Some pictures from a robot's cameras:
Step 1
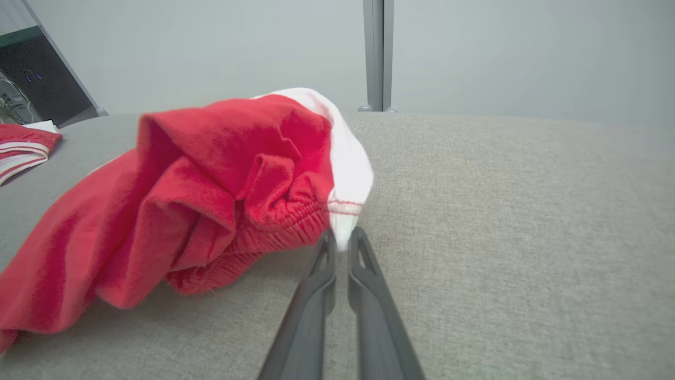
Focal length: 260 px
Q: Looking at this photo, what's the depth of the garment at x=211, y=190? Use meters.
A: 0.10 metres
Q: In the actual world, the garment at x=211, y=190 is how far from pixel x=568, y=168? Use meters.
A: 0.26 metres
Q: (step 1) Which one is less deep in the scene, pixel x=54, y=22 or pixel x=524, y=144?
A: pixel x=524, y=144
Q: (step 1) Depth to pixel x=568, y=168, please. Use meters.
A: 0.20 metres
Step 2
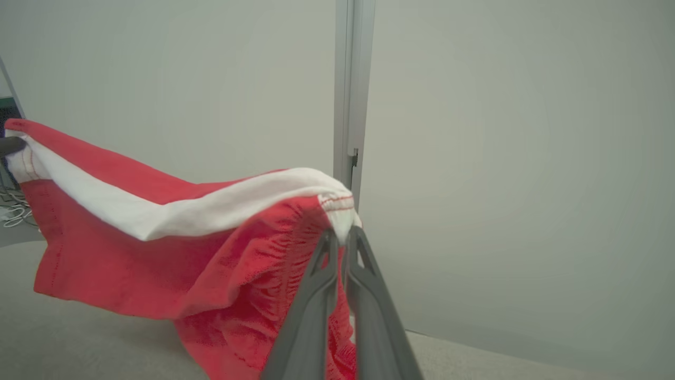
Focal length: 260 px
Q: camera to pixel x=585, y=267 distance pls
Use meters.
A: 0.44 metres
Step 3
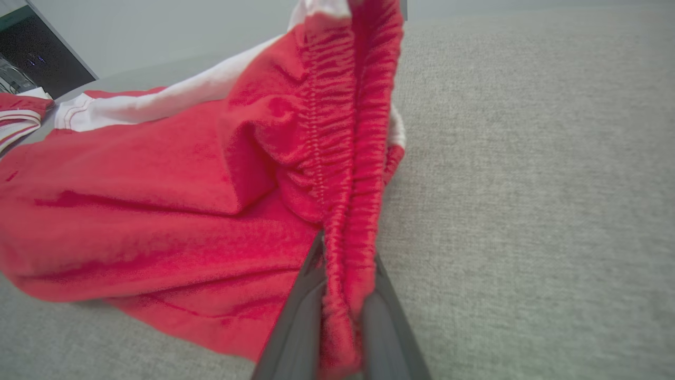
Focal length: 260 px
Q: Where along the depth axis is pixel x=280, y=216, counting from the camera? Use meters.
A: 0.10 metres
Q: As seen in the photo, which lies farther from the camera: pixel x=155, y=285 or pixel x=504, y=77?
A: pixel x=504, y=77
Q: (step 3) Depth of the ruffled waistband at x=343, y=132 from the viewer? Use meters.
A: 0.08 metres
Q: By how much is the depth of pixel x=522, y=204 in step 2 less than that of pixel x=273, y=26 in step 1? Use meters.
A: 0.14 metres
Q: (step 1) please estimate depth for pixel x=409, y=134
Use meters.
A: 0.27 metres
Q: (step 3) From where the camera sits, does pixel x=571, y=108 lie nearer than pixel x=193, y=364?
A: no
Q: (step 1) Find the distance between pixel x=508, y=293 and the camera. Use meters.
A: 0.13 metres
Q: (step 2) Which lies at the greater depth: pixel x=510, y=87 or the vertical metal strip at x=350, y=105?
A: the vertical metal strip at x=350, y=105
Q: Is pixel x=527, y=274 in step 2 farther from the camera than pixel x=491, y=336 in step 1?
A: yes
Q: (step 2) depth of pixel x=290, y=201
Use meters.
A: 0.11 metres
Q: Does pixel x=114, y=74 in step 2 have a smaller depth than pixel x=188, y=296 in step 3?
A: no
